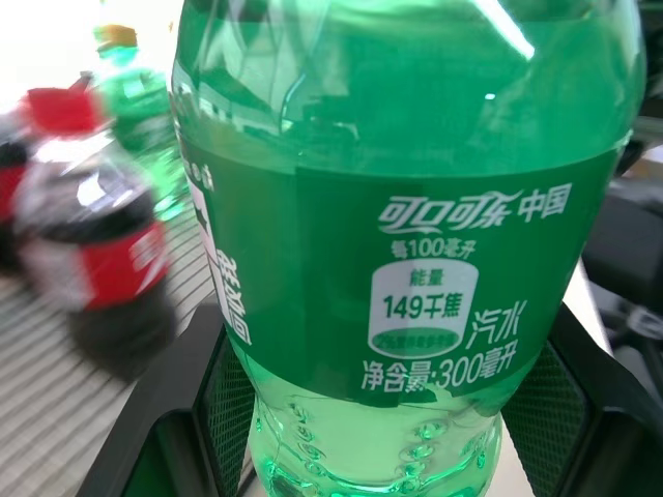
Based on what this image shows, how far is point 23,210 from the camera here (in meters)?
0.18

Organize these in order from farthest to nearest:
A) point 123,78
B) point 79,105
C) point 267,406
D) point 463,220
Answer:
point 123,78 → point 79,105 → point 267,406 → point 463,220

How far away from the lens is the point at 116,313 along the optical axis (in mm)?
206

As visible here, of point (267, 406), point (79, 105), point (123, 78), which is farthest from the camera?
point (123, 78)

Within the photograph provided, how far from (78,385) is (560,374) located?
0.25m

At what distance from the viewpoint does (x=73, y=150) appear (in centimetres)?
17.4

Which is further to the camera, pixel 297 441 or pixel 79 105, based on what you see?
pixel 79 105

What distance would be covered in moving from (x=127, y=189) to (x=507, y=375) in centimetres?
17.9

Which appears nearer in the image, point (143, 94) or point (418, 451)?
point (418, 451)

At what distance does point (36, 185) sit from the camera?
17.6 cm

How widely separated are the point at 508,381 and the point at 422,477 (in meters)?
0.03

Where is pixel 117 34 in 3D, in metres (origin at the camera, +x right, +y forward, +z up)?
(-0.158, 0.300, 0.161)

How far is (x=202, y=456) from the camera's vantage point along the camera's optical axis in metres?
0.06

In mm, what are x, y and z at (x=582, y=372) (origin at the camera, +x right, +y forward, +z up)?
(37, 60, -18)

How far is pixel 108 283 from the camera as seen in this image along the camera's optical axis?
0.638ft

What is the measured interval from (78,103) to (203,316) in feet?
0.48

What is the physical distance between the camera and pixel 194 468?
0.06 m

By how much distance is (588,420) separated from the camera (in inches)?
2.25

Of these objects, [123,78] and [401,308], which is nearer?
[401,308]

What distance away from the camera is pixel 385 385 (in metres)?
0.06

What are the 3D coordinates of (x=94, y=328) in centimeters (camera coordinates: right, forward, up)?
(-12.1, 20.8, -4.0)

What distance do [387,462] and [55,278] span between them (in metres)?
0.19

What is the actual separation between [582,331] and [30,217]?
208 mm
